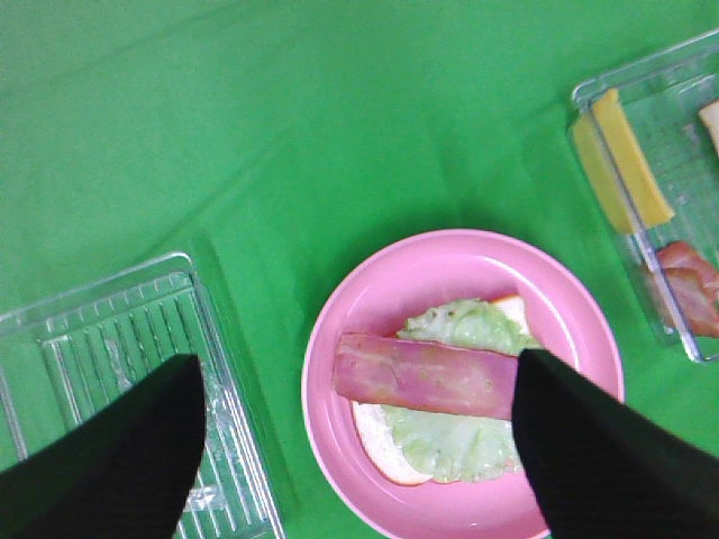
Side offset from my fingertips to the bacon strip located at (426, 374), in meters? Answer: Right: 0.048 m
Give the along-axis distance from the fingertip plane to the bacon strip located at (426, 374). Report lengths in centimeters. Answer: 20.6 cm
